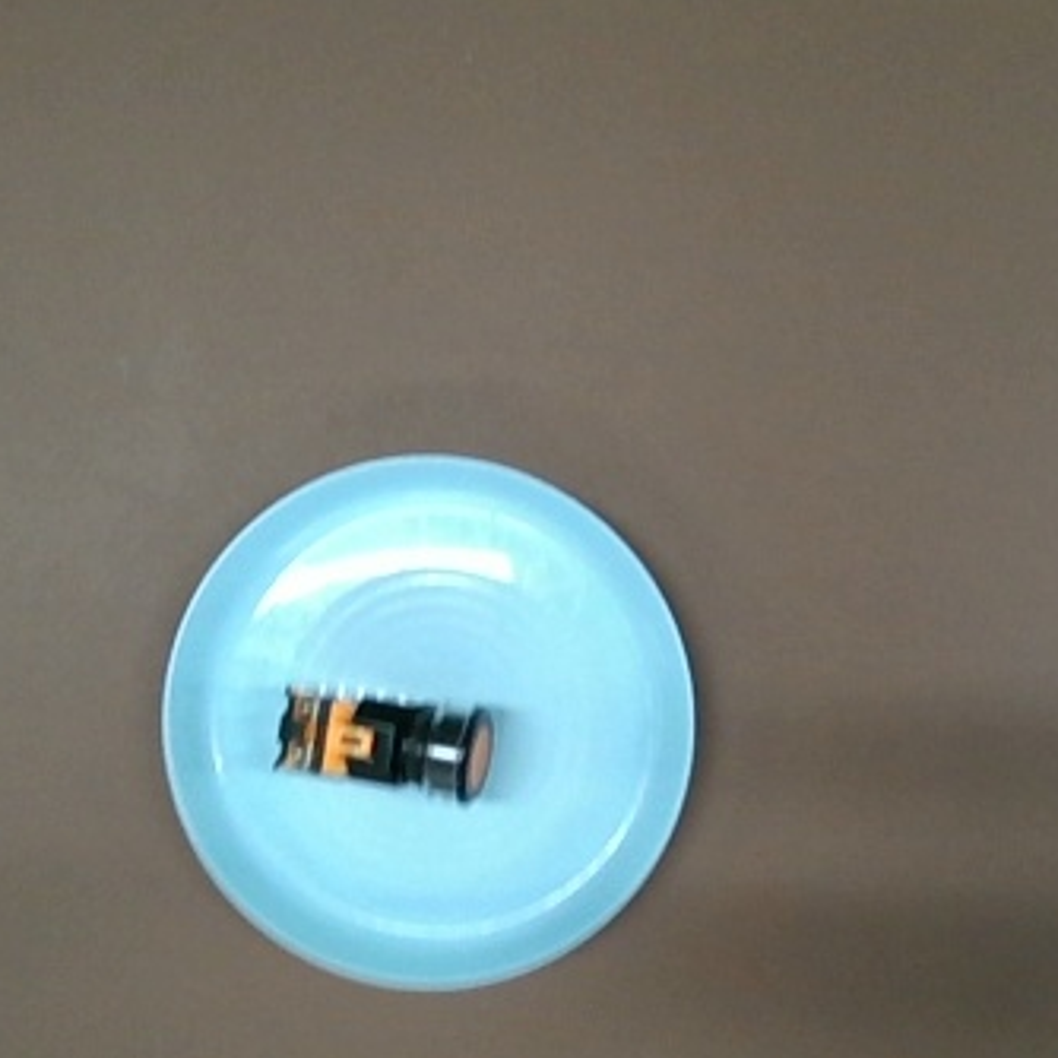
Can I get the width of the light blue plate at pixel x=451, y=581? Tell me briefly. -> 187 millimeters, roughly.
